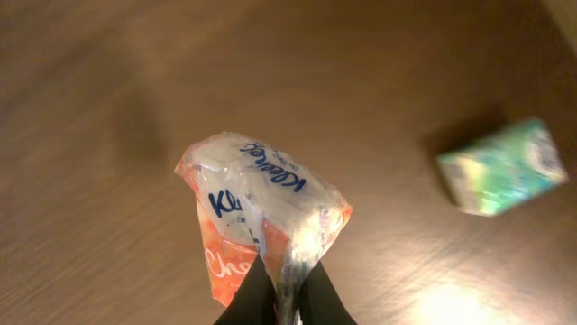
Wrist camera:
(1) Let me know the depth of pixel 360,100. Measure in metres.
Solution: 0.243
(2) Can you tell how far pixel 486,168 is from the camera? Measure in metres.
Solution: 0.220
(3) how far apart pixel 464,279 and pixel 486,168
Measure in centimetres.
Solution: 10.2
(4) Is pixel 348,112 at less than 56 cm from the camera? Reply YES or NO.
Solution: YES
